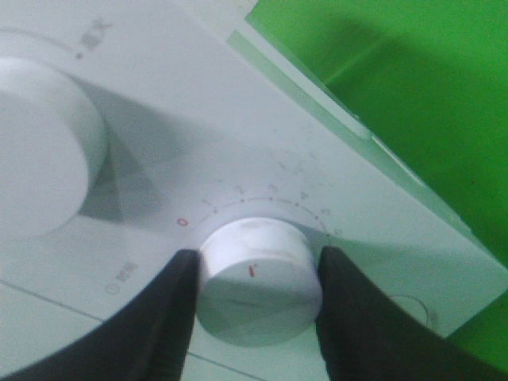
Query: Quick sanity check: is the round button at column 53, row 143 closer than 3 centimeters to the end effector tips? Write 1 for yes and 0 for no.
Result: 0
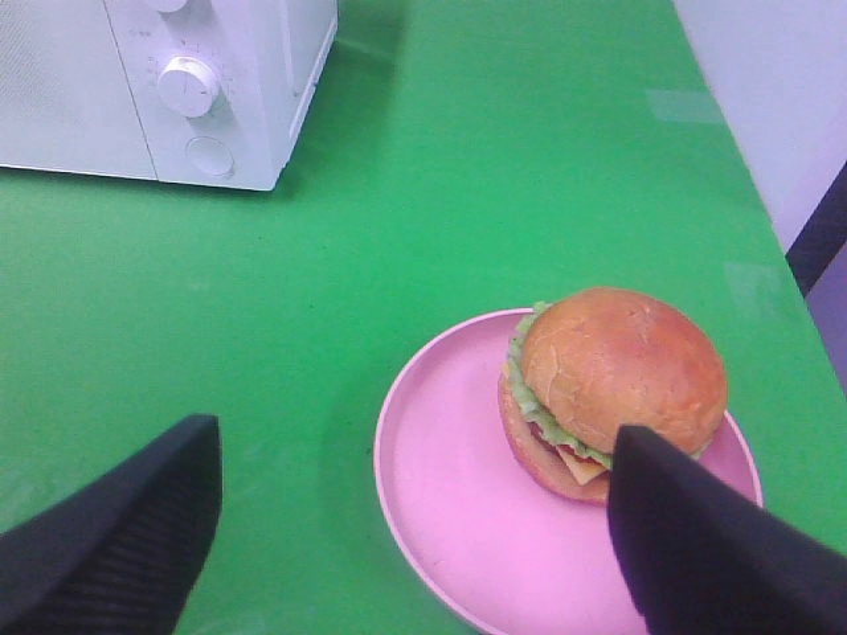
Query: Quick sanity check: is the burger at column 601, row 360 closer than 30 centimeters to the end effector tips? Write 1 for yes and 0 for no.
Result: 1
